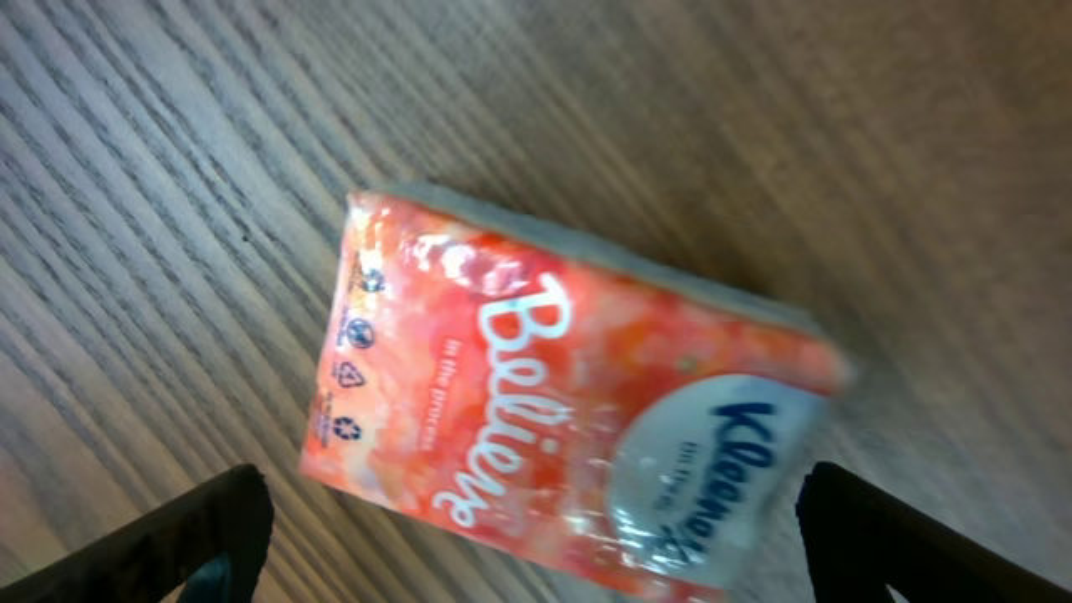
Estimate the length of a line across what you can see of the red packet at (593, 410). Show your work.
Real size ≈ 6.8 cm
Edges: (332, 316), (780, 477)
Apparent size = √((780 − 332)² + (477 − 316)²) = 476 px
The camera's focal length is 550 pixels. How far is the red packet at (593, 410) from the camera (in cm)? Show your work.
Distance from the camera = focal length × real size ÷ apparent size = 550 × 6.8 ÷ 476 = 7.9 cm
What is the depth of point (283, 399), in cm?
11.7
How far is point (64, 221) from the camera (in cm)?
11.2
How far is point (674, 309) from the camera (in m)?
0.071
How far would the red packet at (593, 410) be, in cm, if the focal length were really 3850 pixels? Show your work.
Distance from the camera = focal length × real size ÷ apparent size = 3850 × 6.8 ÷ 476 = 55.0 cm
